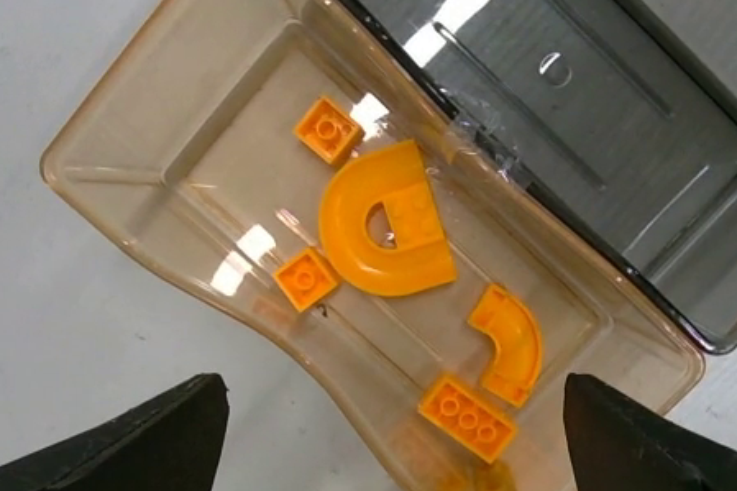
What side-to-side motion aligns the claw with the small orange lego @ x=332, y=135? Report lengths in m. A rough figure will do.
0.02 m to the left

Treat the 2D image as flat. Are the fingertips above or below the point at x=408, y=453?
Above

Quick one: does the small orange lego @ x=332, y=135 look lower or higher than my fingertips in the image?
Higher

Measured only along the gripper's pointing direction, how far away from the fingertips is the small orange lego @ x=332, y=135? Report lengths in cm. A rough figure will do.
About 9 cm

